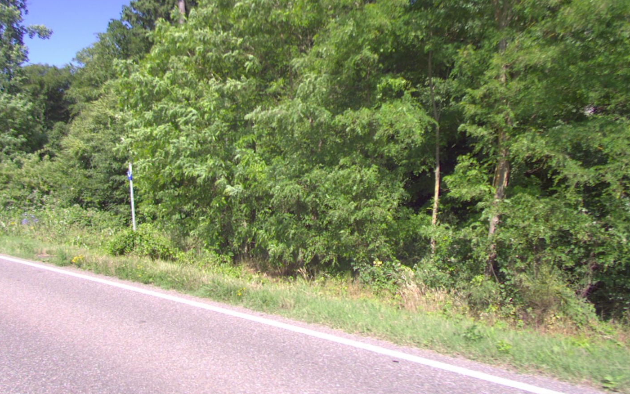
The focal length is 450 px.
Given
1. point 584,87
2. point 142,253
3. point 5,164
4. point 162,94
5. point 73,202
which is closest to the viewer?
point 584,87

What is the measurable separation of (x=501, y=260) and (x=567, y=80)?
3.17 meters

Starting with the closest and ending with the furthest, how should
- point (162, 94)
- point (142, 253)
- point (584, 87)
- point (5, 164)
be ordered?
point (584, 87) → point (142, 253) → point (162, 94) → point (5, 164)

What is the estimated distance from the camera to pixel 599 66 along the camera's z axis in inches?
339

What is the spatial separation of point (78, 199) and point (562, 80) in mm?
27435

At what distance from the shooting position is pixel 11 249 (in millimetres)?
10205

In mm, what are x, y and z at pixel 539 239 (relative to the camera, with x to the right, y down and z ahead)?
(3657, 661, 7799)

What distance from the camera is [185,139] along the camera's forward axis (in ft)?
35.0

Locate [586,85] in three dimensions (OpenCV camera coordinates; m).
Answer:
(4.46, -1.80, 7.85)

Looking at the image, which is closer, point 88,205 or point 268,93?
point 268,93

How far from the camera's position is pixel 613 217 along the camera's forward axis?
30.1ft

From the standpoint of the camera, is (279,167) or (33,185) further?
(33,185)

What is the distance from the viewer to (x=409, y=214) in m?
9.65

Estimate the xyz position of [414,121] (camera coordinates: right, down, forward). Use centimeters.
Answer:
(175, -131, 815)

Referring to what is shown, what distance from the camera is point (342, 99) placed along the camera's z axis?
409 inches

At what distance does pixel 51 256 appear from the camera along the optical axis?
10114 mm

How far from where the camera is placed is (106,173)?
24.6 metres

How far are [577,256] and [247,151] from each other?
710 cm

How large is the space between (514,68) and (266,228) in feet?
19.9

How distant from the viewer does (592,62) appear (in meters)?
8.78

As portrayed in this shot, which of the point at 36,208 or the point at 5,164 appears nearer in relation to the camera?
the point at 36,208

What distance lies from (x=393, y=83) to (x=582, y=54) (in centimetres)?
311

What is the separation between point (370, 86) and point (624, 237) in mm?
5097
